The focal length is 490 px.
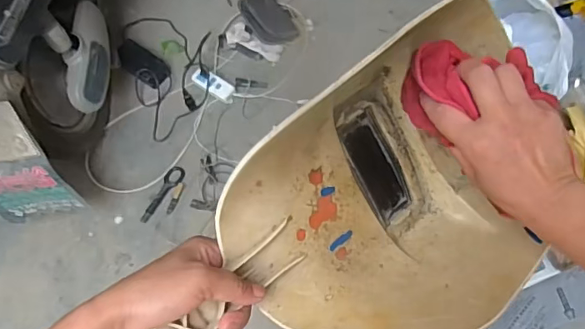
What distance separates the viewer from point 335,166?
0.451 meters

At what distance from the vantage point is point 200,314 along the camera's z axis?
14.94 inches

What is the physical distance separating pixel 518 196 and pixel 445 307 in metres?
0.110

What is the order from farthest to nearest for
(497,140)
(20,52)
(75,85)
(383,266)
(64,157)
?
(64,157), (75,85), (20,52), (383,266), (497,140)

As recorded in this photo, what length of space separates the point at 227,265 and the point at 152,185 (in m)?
1.286

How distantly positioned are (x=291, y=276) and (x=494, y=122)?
20.5 cm

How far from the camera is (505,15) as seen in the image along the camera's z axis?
103.9 centimetres

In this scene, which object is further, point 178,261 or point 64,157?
point 64,157

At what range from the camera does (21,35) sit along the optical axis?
1.252m

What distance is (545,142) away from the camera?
357 millimetres

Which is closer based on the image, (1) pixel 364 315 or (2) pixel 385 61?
(1) pixel 364 315

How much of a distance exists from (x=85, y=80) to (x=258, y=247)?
3.919ft

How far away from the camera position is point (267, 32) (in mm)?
1776

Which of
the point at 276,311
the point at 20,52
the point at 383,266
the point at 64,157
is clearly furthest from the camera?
the point at 64,157

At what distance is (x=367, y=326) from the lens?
0.403 meters

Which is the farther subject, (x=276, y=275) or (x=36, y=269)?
(x=36, y=269)

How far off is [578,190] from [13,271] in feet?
5.257

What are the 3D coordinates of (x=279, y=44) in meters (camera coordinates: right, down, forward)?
(-0.032, -0.411, 1.769)

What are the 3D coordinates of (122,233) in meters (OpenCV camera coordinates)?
(-0.495, 0.212, 1.555)

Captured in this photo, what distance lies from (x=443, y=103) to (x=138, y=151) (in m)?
1.414

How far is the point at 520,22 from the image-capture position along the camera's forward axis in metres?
1.018

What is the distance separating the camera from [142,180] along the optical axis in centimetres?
163.4

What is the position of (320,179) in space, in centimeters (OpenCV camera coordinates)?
(2.7, 1.4, 43.9)
